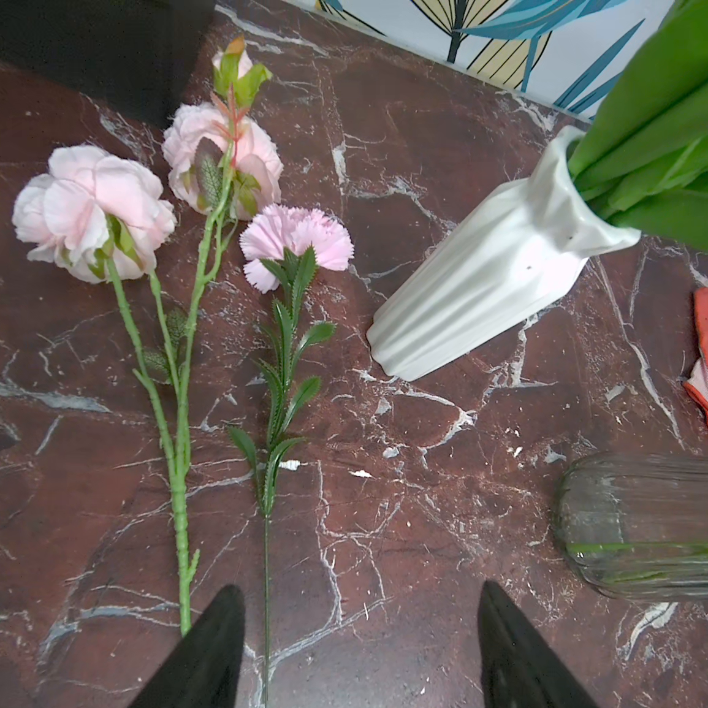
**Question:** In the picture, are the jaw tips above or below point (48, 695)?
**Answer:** Above

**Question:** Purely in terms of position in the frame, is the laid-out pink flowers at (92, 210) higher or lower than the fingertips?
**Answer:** Higher

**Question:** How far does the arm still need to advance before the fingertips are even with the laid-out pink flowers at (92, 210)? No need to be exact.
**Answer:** Around 0.17 m

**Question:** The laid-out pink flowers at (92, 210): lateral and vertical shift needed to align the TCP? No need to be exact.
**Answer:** 0.14 m to the left, 0.06 m up

